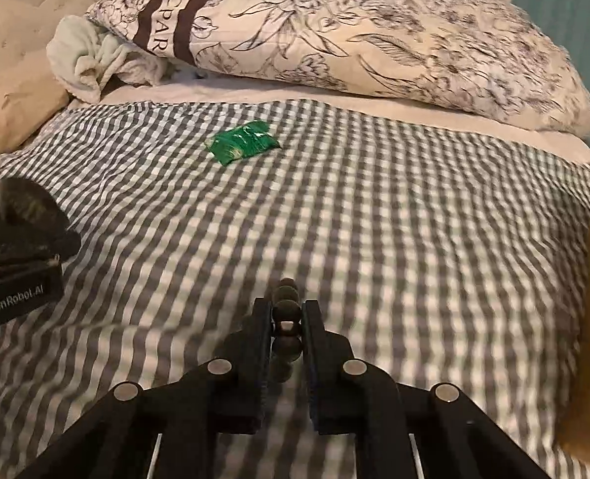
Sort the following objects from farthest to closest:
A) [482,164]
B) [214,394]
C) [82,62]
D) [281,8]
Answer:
[82,62], [281,8], [482,164], [214,394]

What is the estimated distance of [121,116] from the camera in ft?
1.28

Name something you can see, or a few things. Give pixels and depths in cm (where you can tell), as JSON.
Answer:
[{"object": "case", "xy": [23, 214]}, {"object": "brown bead bracelet", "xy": [286, 318]}, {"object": "green foil packet", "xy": [242, 148], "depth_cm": 33.7}, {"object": "floral pillow", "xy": [360, 31], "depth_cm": 38.9}, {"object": "pale green towel", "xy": [88, 62], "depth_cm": 46.2}]

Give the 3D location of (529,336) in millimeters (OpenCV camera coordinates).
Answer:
(181, 77, 175)

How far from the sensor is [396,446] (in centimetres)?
4.5

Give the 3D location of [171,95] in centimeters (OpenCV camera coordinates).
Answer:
(-23.7, -27.6, 50.7)

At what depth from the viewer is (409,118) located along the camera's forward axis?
426 mm

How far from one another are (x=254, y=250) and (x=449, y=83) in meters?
0.42

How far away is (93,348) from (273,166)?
25.1 centimetres

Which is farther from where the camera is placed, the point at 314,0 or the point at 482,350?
the point at 314,0

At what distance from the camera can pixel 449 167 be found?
13.13 inches

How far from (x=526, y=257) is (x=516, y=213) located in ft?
0.23

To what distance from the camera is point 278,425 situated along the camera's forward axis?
0.15 metres

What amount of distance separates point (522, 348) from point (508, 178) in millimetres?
238

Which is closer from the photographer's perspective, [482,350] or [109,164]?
[482,350]

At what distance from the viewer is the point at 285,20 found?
38.7cm

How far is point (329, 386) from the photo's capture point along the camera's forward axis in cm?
6.8

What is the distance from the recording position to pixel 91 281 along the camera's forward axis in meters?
0.21
